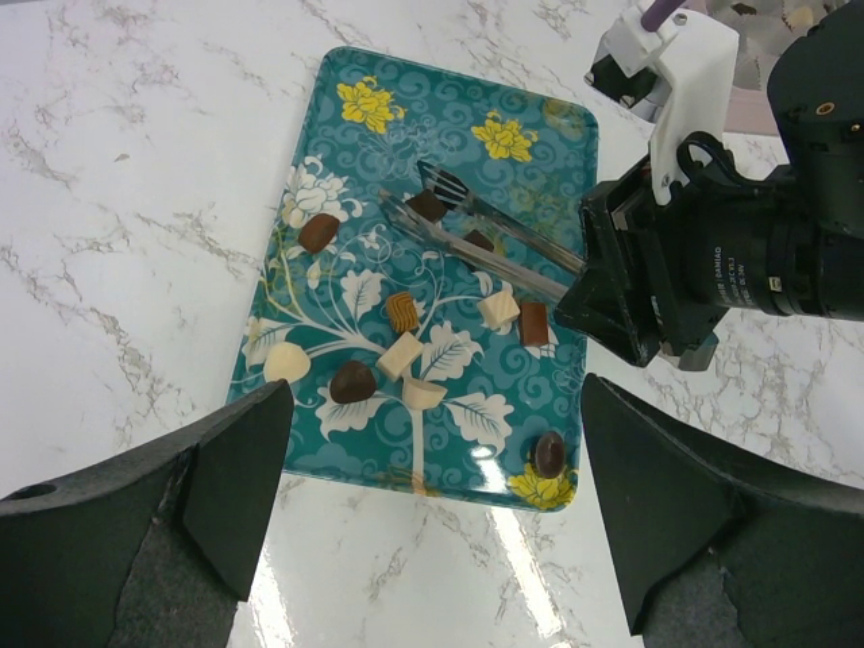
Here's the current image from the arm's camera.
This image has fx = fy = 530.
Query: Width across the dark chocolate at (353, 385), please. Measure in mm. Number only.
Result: 32
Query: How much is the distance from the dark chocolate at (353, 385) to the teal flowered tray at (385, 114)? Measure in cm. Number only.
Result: 25.5
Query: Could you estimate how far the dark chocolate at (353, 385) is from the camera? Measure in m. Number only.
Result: 0.381
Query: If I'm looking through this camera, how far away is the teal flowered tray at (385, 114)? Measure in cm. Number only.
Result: 48.0
